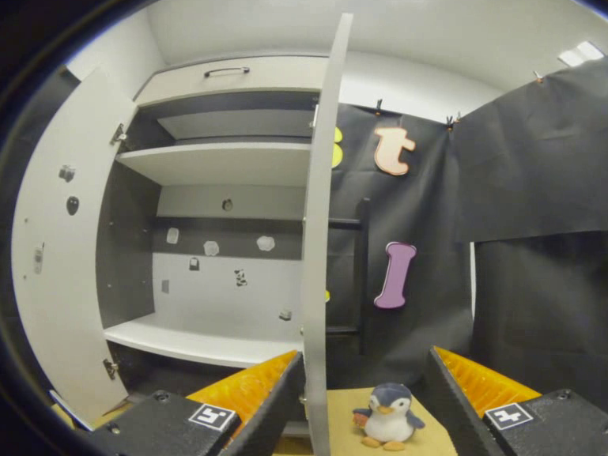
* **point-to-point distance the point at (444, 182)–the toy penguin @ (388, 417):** 1122 mm.
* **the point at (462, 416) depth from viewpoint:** 55 mm.
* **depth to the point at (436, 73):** 1452 mm.
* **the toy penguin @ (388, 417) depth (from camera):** 436 mm.
